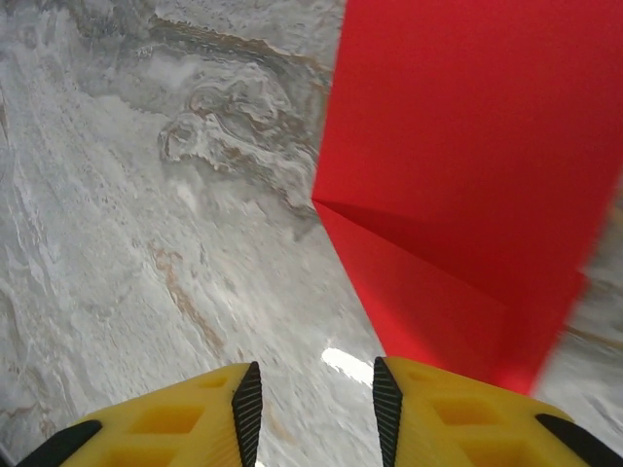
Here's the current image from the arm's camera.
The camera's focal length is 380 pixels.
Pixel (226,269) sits 7.1 in from the camera.
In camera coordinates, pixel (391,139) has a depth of 5.4 in.
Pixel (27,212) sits 10.7 in from the camera.
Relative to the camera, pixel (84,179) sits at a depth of 9.3 in.
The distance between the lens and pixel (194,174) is 7.4 in.
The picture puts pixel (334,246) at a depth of 6.0 in.
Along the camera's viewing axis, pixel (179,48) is 7.5 in out.
